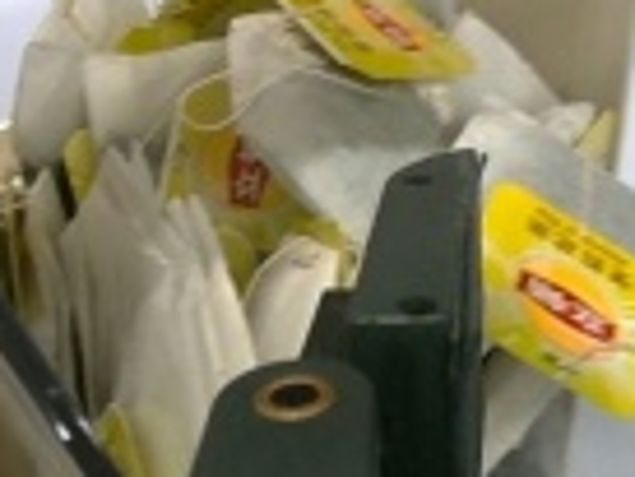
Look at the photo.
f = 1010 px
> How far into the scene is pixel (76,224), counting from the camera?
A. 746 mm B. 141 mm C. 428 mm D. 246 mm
B.
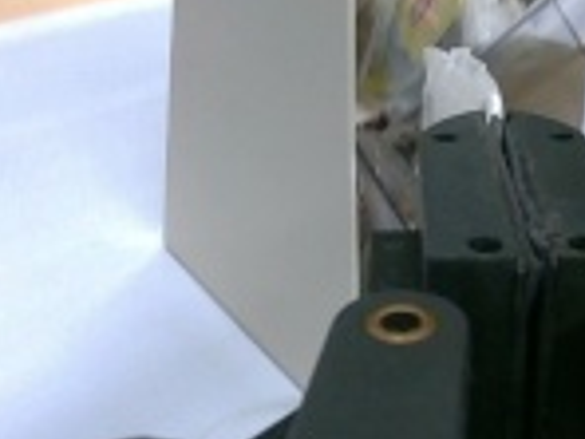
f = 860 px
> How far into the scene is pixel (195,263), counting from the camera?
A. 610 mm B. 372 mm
B.
